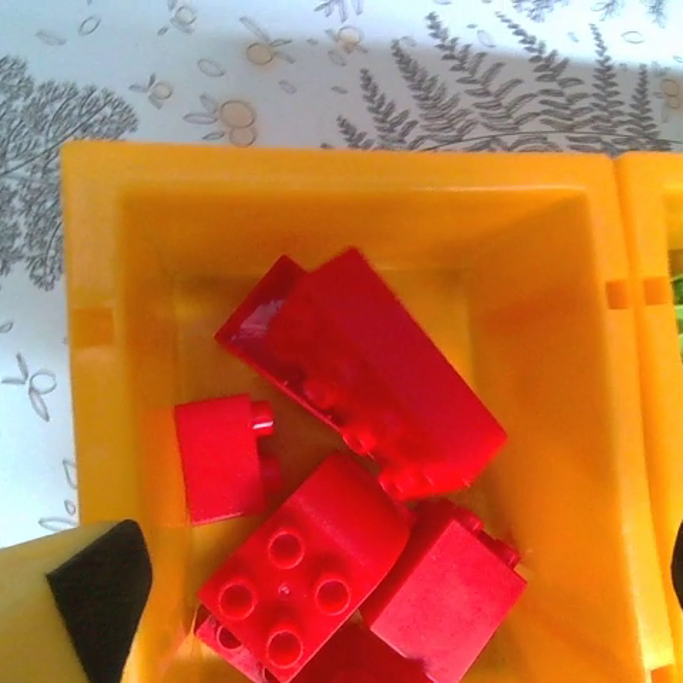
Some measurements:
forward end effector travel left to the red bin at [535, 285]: 0.077 m
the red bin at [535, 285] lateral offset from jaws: Right 0.036 m
